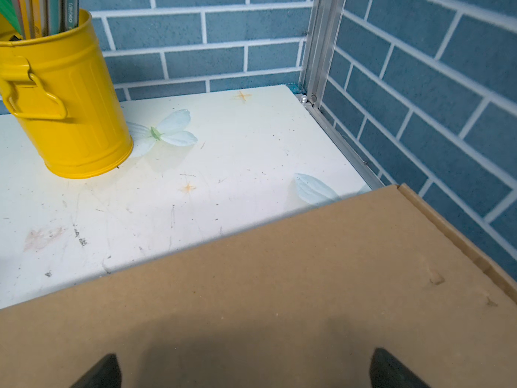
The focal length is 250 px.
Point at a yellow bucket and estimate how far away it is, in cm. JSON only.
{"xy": [50, 77], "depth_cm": 19.3}
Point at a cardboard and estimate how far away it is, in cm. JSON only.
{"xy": [243, 328], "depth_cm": 12.1}
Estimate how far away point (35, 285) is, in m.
0.190
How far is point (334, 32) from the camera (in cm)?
38.0
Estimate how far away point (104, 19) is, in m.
0.321
